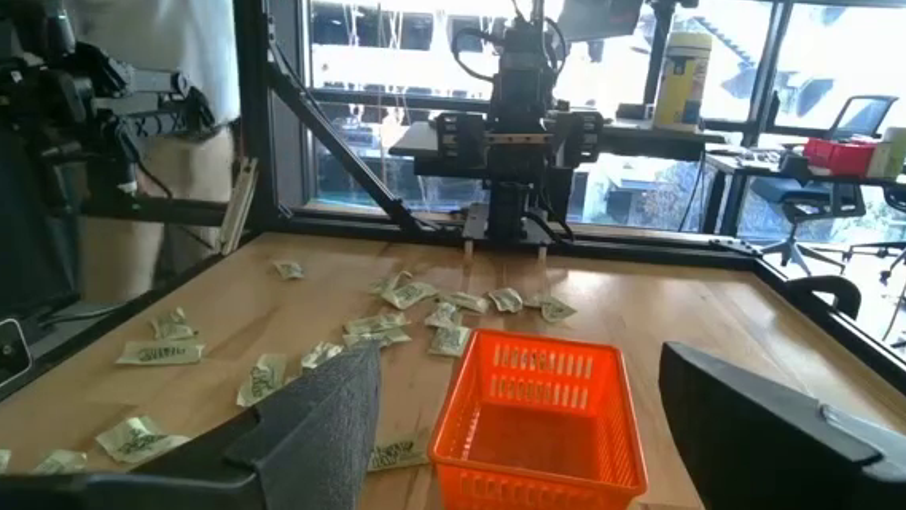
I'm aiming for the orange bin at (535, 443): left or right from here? right
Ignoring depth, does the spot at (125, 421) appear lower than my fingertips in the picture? yes
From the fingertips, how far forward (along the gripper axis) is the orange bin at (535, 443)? 8 inches
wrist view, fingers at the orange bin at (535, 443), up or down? down
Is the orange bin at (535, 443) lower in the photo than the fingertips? yes
